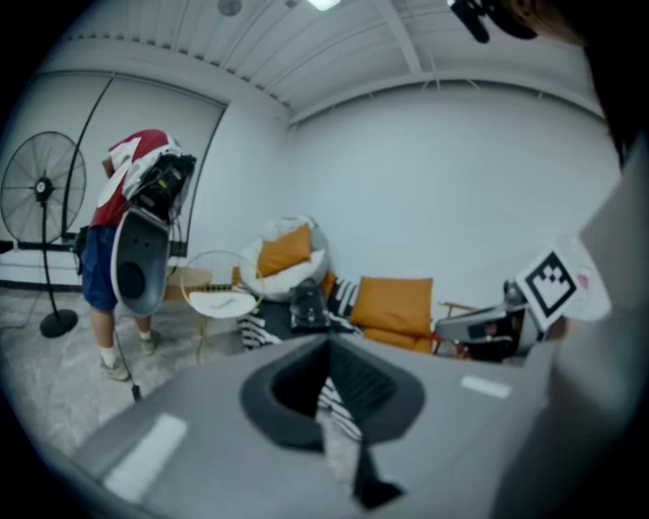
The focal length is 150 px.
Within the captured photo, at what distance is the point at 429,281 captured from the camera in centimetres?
89.9

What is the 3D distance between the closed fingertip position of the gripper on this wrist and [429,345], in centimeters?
89.6

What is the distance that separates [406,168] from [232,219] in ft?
6.422

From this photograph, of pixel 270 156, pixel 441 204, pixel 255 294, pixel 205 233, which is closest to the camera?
pixel 441 204

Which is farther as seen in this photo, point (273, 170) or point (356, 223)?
point (273, 170)

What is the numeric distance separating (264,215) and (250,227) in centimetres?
26.0

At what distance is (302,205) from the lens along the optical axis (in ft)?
5.583

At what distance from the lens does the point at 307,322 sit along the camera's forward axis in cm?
86.2

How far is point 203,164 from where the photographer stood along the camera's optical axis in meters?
1.344

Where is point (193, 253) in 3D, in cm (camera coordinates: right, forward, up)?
(-153.9, 145.2, 7.3)

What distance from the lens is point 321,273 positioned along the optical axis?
3.684 ft

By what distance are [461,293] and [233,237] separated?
2.356 m

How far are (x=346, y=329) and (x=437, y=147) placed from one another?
1577 millimetres

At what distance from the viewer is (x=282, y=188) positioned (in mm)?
1958

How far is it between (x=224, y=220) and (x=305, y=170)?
3.849ft

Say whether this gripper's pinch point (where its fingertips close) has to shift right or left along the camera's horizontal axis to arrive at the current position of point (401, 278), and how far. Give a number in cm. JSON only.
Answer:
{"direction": "right", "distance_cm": 54.7}

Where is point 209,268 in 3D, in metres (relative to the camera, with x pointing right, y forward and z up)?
(-1.423, 1.611, -0.098)

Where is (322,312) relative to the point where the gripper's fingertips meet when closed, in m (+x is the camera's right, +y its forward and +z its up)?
(-0.025, 0.833, -0.283)

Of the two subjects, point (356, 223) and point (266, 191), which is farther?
point (266, 191)

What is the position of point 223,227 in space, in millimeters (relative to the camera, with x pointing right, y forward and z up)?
(-1257, 1662, 403)

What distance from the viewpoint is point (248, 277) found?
46.76 inches

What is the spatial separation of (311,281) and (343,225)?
612mm

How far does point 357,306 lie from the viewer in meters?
1.017

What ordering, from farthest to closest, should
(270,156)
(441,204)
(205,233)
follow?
(270,156) > (205,233) > (441,204)

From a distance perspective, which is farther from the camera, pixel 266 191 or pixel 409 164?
pixel 266 191

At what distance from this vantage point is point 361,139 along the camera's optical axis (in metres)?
1.295

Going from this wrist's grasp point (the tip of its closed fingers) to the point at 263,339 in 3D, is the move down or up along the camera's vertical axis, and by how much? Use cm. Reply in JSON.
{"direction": "down", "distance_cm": 47.2}
